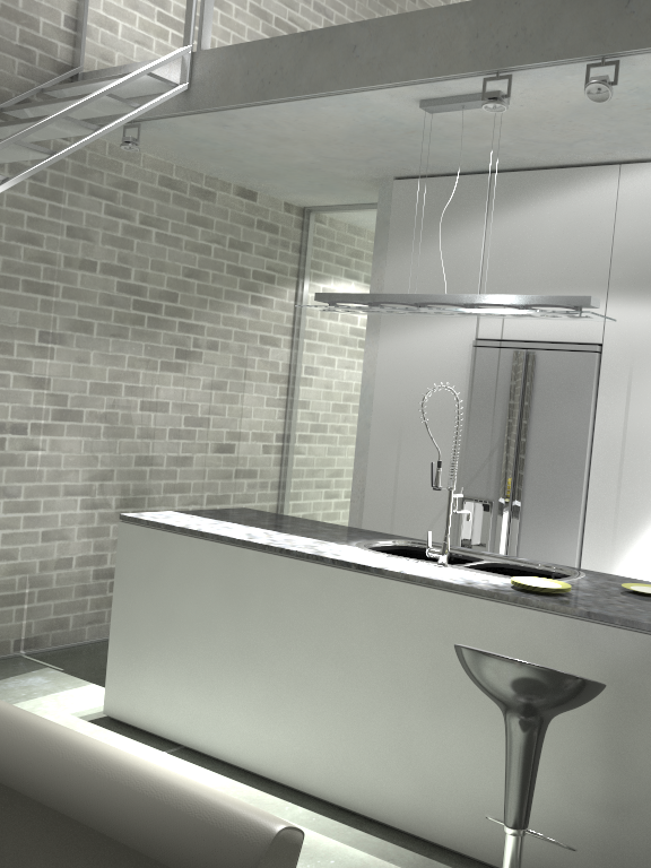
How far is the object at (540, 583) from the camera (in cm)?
366.7
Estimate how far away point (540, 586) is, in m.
3.659
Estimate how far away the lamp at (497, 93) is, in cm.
408.7
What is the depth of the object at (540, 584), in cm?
366.7
